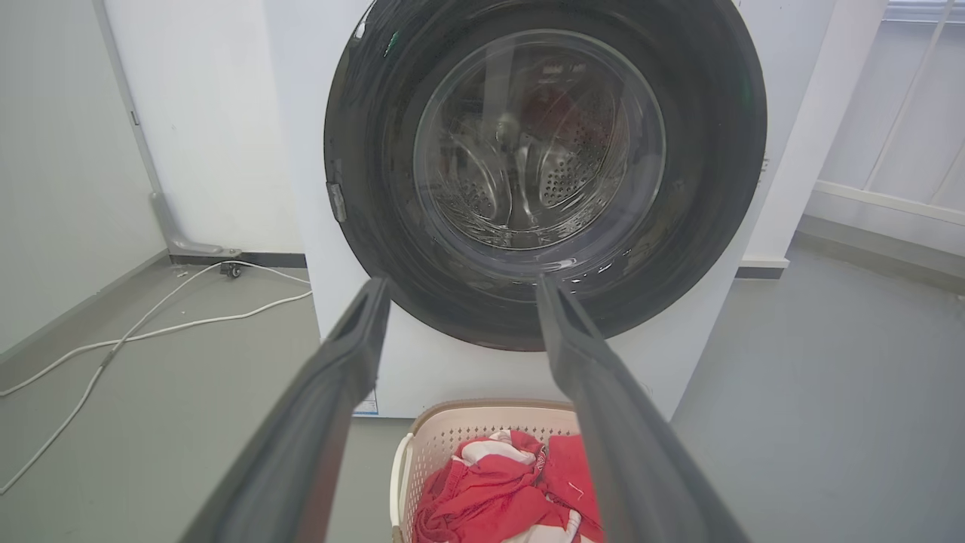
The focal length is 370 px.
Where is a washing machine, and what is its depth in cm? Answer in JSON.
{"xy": [528, 134], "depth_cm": 47.5}
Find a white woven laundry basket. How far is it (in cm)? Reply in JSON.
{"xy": [457, 421], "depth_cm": 55.8}
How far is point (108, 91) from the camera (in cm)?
89.6
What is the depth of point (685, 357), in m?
0.596
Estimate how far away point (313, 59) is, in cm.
39.6
